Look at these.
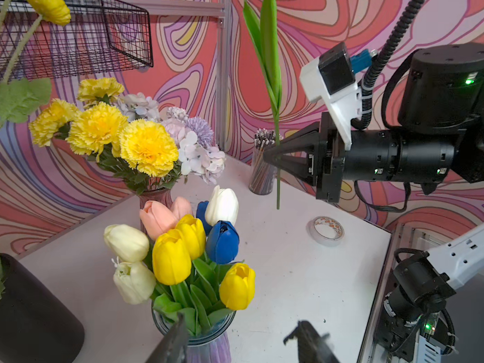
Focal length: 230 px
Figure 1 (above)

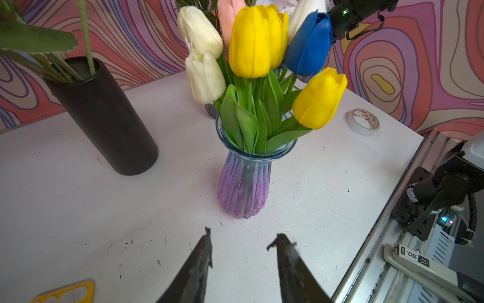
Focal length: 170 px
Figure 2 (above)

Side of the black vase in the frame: left.
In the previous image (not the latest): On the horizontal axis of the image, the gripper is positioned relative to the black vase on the right.
